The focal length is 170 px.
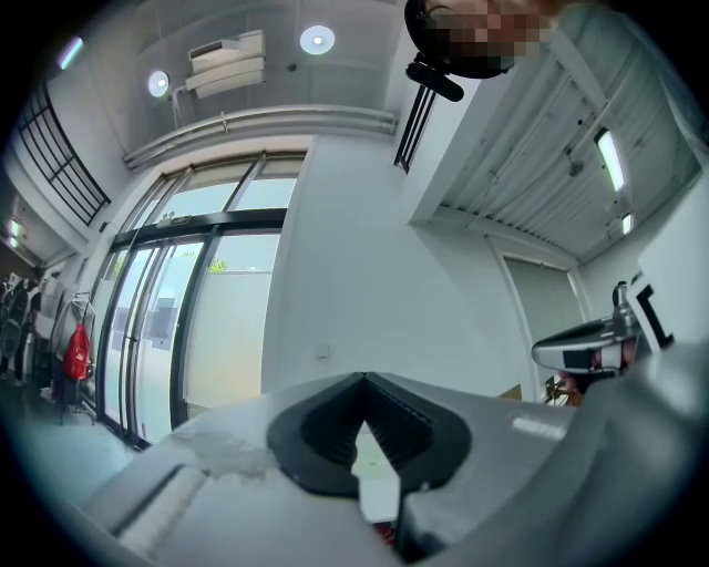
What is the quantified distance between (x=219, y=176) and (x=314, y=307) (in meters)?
3.027

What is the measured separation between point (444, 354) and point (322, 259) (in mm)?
1128

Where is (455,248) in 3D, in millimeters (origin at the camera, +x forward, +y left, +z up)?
(1495, -964, 397)

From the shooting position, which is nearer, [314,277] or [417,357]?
[417,357]

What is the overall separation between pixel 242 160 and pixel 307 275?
3134 mm

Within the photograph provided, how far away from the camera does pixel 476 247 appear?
61.86 inches

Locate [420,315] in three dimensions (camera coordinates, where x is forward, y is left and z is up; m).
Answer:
(1.156, -0.447, -0.192)

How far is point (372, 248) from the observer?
133.6 cm

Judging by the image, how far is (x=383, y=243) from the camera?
4.520 feet

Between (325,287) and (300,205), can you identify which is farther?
(300,205)

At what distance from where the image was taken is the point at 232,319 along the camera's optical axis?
1.238 m

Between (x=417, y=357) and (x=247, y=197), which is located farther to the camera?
(x=247, y=197)

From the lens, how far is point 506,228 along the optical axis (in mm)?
1692

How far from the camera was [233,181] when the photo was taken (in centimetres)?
196.8

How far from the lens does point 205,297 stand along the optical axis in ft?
4.182

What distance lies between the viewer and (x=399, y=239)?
4.650ft

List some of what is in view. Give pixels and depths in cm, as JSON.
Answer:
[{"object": "white wall", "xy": [366, 278], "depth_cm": 121.6}]

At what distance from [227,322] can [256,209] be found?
1260 mm
